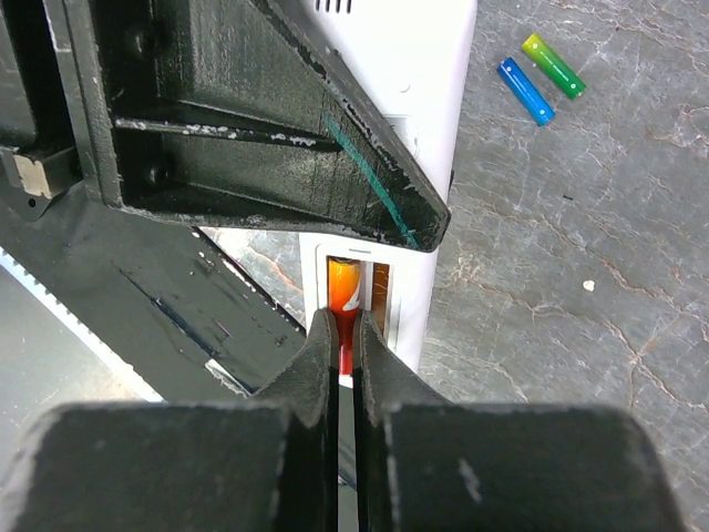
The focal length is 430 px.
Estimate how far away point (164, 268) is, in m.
0.305
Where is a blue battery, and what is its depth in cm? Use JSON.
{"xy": [511, 72], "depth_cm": 24.4}
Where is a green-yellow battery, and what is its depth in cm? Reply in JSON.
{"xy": [540, 52], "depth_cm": 24.0}
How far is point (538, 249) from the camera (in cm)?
26.7
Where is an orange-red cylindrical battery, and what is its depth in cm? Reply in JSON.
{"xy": [343, 272], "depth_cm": 13.6}
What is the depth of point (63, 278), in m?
0.318
